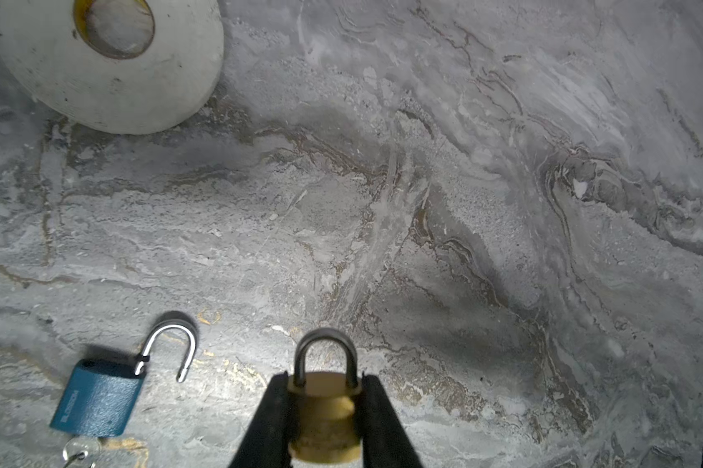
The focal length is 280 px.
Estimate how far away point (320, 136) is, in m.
0.212
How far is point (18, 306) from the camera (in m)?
0.164
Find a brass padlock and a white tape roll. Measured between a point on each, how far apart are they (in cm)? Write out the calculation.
Brass padlock: pixel (324, 393), depth ≈ 8.0 cm
White tape roll: pixel (140, 94), depth ≈ 17.0 cm
Gap in the image plane ≈ 16.6 cm
Depth gap = 17.0 − 8.0 = 9.0 cm
Total distance = √(gap in the image plane² + depth gap²) = √(16.6² + 9.0²) = 18.9 cm
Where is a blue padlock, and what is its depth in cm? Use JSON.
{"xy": [104, 384], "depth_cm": 16.6}
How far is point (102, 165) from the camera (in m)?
0.173
